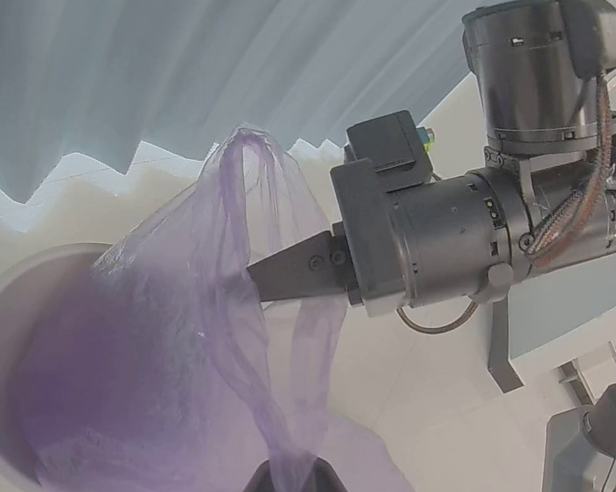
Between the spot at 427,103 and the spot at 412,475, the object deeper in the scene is the spot at 427,103.
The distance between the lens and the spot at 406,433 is 0.695 m.
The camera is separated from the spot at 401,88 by 1.317 m.
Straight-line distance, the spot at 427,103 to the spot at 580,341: 1.407 m.
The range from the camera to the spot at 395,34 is 0.900 m.
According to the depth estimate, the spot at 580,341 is 0.951 m from the camera.
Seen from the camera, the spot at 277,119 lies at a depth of 0.908 m.
